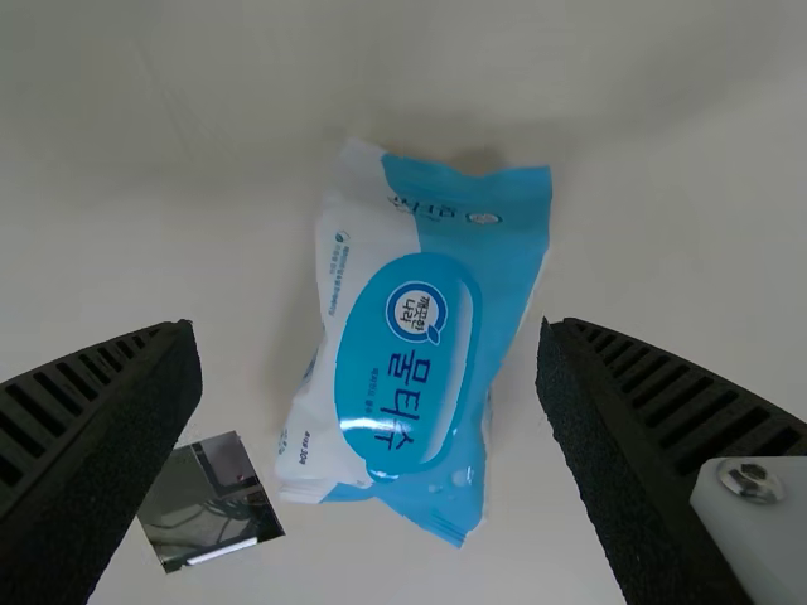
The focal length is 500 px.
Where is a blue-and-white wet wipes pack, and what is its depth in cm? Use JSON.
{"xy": [430, 251], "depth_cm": 16.3}
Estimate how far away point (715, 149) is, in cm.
19.5
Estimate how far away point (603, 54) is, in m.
0.19
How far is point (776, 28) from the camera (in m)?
0.19
